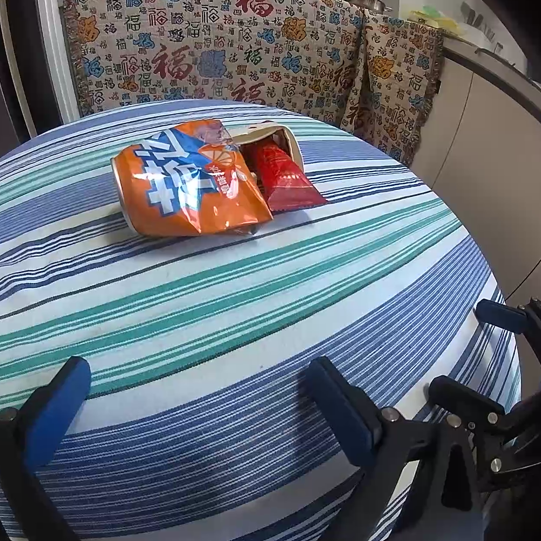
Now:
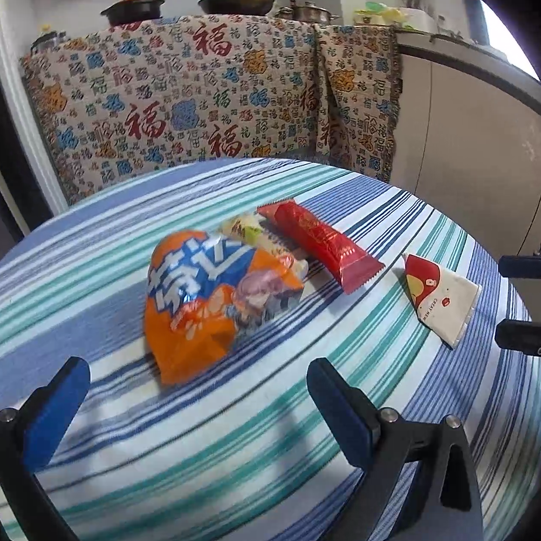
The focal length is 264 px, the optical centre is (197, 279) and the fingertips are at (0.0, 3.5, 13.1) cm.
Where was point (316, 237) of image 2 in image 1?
[265, 158]
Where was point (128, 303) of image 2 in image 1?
[86, 186]
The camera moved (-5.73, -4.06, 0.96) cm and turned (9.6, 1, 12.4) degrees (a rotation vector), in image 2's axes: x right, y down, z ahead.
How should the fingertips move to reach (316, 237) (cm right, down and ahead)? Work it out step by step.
Match in image 1: (265, 158)
Lens distortion: significant, but it mostly cancels in the depth
Corrected for the turn = (265, 158) rotated by (-9.6, -1, -12.4) degrees = (235, 198)
Parallax in x = 235 - 316 = -81 px
Pixels from centre = 235 - 197 = 38 px
Depth = (focal length * move right - pixels from centre * move ahead) / parallax = (264 * (-5.73) - 38 * 0.96) / (-81) = (-1512.72 - 36.48) / (-81) = -1549.2 / (-81) = 19.1 cm
Right of the camera ~ 9.3 cm
Down from the camera ~ -3.3 cm
Offset = (right, down, depth) - fingertips = (9.3, -3.3, 19.1) - (0.0, 3.5, 13.1) = (9.3, -6.8, 6.0) cm
Between the fingers? no
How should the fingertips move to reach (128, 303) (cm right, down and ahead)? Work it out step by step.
Match in image 1: (86, 186)
Lens distortion: too large to triangulate
Estimated depth ~ 20.3 cm
Right of the camera = (x - centre x) * depth / focal length = (128 - 197) * 20.3 / 264 = -5.3 cm
Down from the camera = (y - centre y) * depth / focal length = (303 - 279) * 20.3 / 264 = 1.8 cm
Offset = (right, down, depth) - fingertips = (-5.3, 1.8, 20.3) - (0.0, 3.5, 13.1) = (-5.3, -1.7, 7.2) cm
Between the fingers? no
